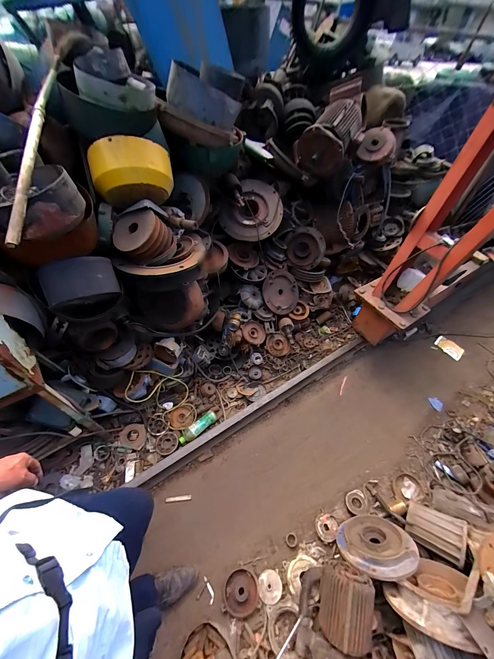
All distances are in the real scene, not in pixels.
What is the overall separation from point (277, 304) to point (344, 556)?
1.24m

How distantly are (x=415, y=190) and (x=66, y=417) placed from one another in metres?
2.61

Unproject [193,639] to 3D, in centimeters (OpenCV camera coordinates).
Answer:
(-18.4, 106.7, 88.3)

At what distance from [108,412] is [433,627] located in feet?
4.58

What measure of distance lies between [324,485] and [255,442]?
0.39 meters

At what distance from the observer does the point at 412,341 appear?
1867 millimetres

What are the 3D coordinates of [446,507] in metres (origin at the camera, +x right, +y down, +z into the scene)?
(0.877, 0.782, 1.127)

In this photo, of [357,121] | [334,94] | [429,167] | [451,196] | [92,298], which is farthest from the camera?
[429,167]

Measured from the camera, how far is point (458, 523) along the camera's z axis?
1009mm

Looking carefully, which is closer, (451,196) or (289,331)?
(451,196)

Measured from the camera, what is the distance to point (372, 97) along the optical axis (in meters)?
1.52

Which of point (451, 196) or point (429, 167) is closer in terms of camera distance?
point (451, 196)

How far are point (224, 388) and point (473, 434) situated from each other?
140.9 centimetres

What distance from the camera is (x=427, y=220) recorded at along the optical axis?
3.845 ft

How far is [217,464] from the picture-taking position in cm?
127.1

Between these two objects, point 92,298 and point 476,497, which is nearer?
point 92,298

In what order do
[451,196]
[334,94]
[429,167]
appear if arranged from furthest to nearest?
[429,167] > [334,94] > [451,196]

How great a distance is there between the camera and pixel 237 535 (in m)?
1.10

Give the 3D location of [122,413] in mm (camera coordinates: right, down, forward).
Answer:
(-623, 419, 1280)

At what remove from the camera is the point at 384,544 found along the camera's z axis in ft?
3.23

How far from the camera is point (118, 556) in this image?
0.42 m

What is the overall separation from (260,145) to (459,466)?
1.96 m

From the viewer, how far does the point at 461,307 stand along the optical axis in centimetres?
209.4
